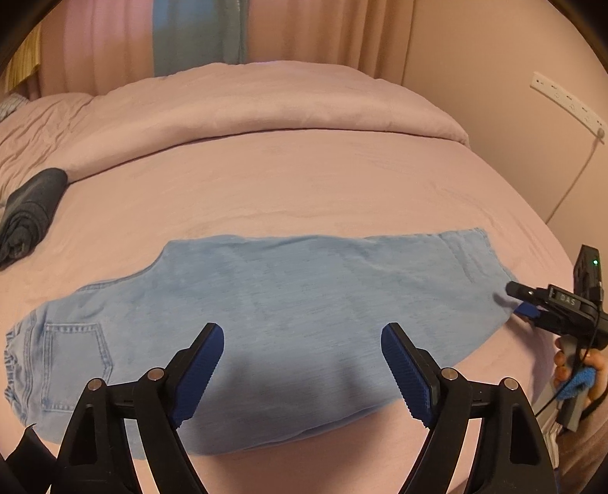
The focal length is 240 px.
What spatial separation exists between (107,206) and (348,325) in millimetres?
406

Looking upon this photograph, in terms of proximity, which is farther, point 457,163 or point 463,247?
point 457,163

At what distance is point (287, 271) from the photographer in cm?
23.7

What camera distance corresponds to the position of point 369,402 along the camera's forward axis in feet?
0.517

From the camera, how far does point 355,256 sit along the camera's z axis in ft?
0.846

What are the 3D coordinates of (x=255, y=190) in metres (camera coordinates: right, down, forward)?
(-0.069, -0.081, 0.333)

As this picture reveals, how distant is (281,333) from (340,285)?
7.6 cm

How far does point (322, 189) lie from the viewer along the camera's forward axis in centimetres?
34.6

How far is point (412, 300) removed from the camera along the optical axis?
0.224 metres

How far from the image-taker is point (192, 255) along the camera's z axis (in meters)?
0.237

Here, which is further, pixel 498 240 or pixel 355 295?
pixel 498 240

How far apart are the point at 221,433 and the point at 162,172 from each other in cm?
40.7

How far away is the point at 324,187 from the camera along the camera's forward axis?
0.351m

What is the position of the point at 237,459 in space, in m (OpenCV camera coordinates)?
(-0.050, 0.155, 0.119)

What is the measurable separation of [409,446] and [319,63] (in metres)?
1.346

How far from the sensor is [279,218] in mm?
295

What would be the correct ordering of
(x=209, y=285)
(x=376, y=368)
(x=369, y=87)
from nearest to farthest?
(x=376, y=368) → (x=209, y=285) → (x=369, y=87)

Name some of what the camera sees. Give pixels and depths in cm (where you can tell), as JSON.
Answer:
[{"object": "bed", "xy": [305, 170], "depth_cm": 38.0}, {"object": "rolled dark garment", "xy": [28, 215]}, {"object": "folded duvet", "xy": [266, 109], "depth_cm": 45.0}, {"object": "power strip", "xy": [567, 105]}]
